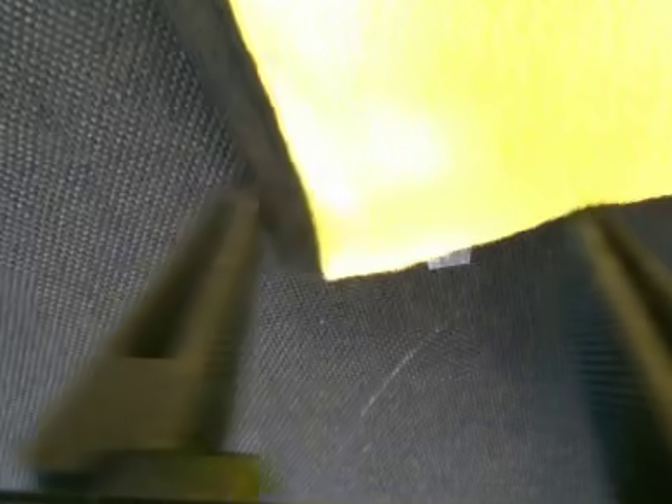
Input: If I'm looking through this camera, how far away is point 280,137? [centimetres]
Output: 11.7
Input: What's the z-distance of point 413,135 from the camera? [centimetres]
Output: 11.6
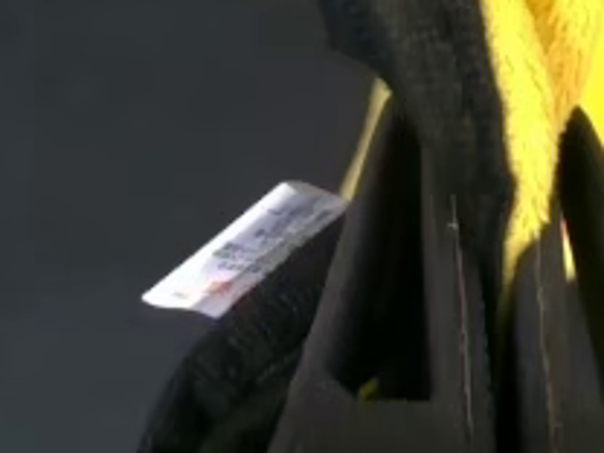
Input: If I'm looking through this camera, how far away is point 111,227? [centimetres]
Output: 25.5
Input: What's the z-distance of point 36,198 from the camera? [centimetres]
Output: 25.5
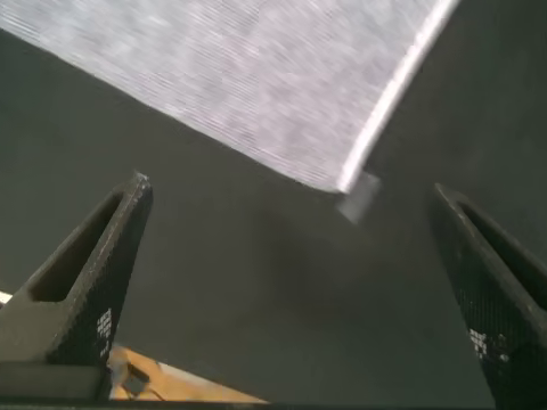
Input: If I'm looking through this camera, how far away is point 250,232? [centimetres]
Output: 23.4
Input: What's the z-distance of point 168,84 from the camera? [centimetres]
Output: 20.5
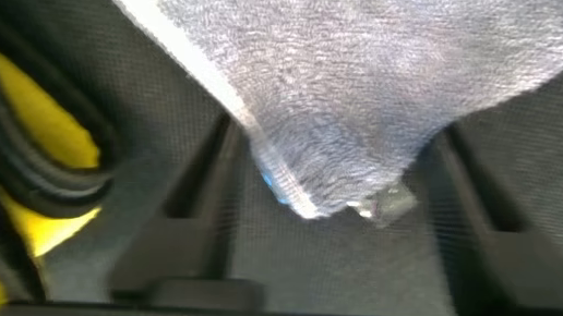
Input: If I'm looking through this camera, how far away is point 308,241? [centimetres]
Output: 13.4
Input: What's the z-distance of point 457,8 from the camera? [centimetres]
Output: 8.7
